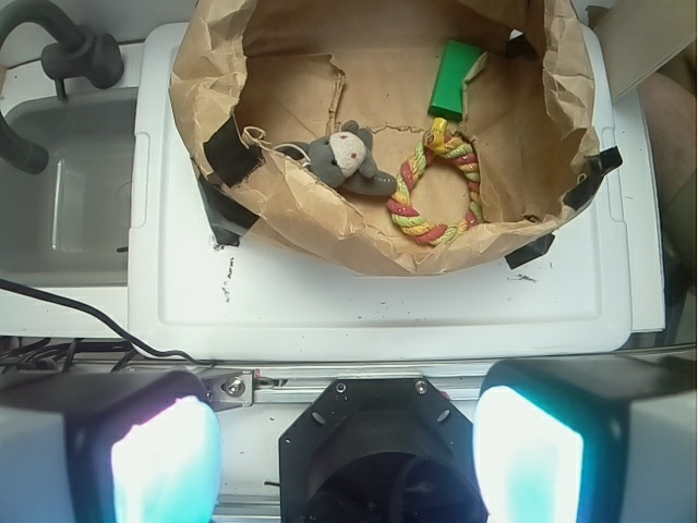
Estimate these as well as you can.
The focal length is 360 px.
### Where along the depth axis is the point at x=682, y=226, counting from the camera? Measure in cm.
approx. 28.7 cm

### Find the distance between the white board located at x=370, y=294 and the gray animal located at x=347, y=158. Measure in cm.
approx. 10.6 cm

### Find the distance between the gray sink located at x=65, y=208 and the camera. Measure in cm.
approx. 38.0 cm

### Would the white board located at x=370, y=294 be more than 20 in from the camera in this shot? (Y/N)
N

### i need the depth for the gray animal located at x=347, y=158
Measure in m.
approx. 0.248 m

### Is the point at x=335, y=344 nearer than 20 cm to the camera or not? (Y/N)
N

